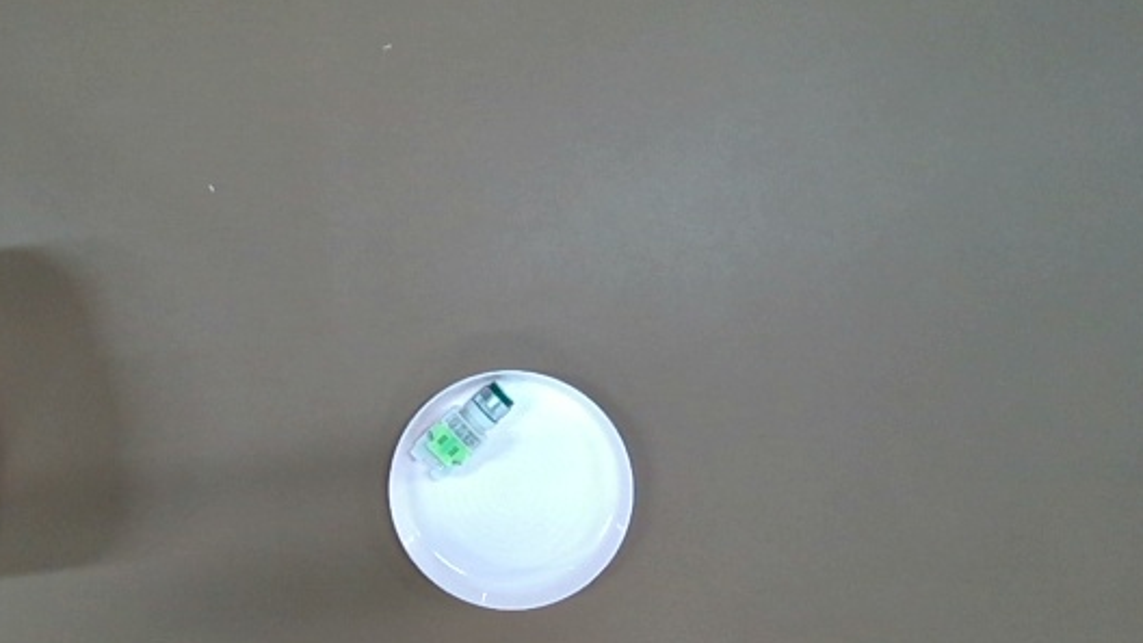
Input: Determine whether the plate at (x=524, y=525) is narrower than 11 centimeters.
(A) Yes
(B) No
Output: B
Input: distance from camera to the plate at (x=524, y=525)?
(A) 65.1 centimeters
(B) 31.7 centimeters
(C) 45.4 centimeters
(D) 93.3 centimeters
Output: A
